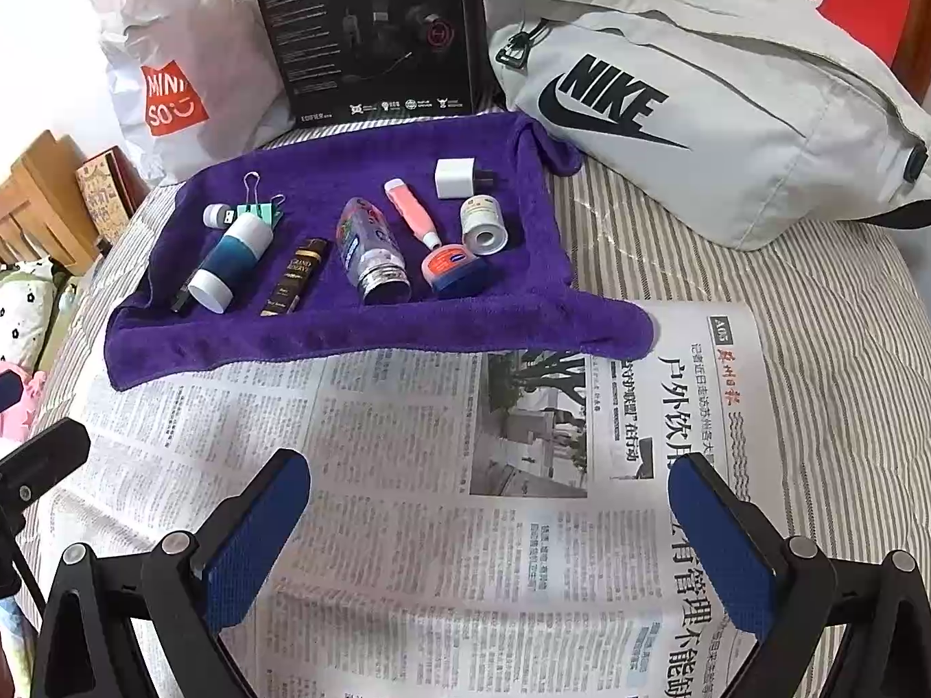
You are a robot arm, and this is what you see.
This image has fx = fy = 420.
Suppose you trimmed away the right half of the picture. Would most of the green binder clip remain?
Yes
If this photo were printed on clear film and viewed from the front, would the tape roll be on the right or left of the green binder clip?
Right
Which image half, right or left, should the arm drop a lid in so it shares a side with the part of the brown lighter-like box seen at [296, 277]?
Left
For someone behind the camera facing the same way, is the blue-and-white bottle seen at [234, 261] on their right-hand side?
No
